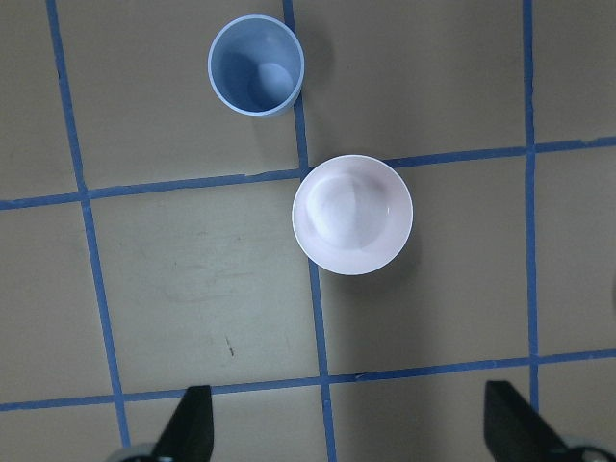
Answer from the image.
If the blue tape lines were moved across to the opposite side of the gripper, which way would it go in the image, right or left?
Answer:
right
If the wrist turned the camera away from the blue tape lines, would it be turning left or right?
Answer:
right
In pixel coordinates with the origin at the top-left and y increasing downward, which has the larger y value: the blue cup or the blue tape lines?
Answer:
the blue tape lines
Scanning the photo from top to bottom, do you reach the blue tape lines before the blue cup?
Answer:
no
